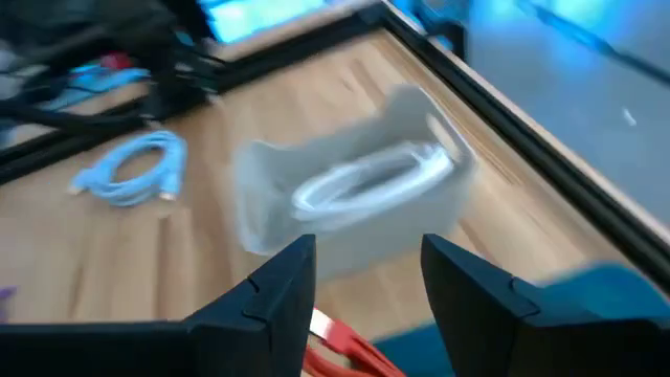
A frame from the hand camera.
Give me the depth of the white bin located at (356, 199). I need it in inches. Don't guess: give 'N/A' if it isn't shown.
9.7 in

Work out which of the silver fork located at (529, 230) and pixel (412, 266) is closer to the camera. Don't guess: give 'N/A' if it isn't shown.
N/A

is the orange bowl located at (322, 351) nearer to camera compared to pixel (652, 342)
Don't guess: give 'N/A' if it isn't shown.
N/A

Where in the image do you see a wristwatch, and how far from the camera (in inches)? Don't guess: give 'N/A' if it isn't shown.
N/A

